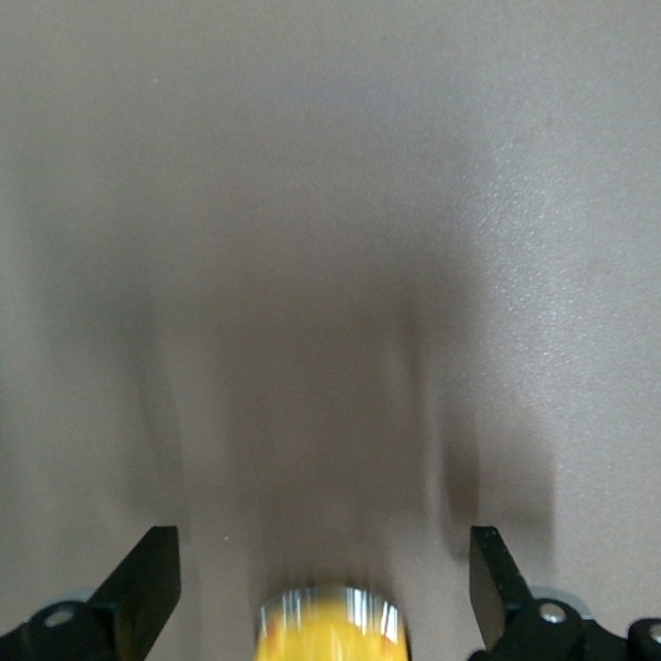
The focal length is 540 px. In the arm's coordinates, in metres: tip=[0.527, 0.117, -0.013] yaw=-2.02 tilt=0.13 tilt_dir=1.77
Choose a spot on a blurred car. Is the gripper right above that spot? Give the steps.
Blurred car: at (329, 627)
Going straight down, the gripper lands at: (324, 540)
Error right in the picture ≈ 0.004 m
Error up in the picture ≈ -0.016 m
Picture right, in the arm's axes = (cos(yaw), sin(yaw)) = (cos(-2.02), sin(-2.02)) = (-0.434, -0.901)
Picture up, in the arm's axes = (-sin(yaw), cos(yaw)) = (0.901, -0.434)
Move = error right * picture right + error up * picture up = 0.004 * (-0.434, -0.901) + (-0.016) * (0.901, -0.434) = (-0.016, 0.003) m
Goal = tip + move = (0.527, 0.117) + (-0.016, 0.003) = (0.511, 0.120) m
Length of the move = sqrt((-0.016)^2 + 0.003^2) = 0.016 m
Lined up (within 0.02 m)? 0.016 < 0.02, so yes
